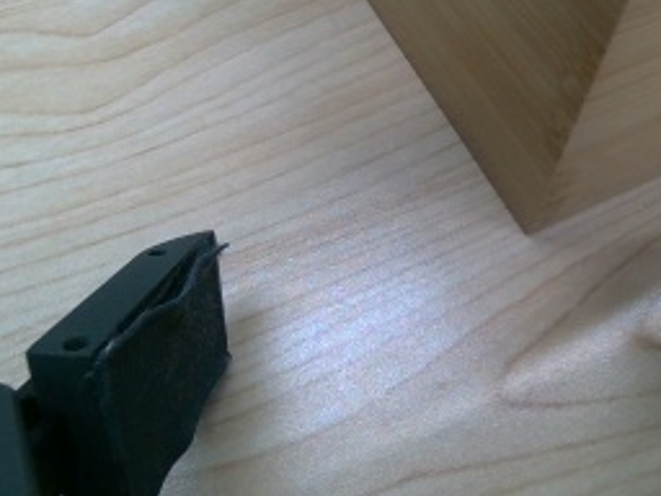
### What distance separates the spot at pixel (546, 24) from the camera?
Somewhere near 74 mm.

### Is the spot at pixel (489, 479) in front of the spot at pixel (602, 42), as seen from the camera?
No.

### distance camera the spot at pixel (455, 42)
Maybe 103 mm.

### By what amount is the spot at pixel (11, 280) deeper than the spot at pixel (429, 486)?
by 27 mm

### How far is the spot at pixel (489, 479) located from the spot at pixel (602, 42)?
Estimated: 66 mm.

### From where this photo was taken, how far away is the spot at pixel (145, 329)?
It's about 71 mm away.

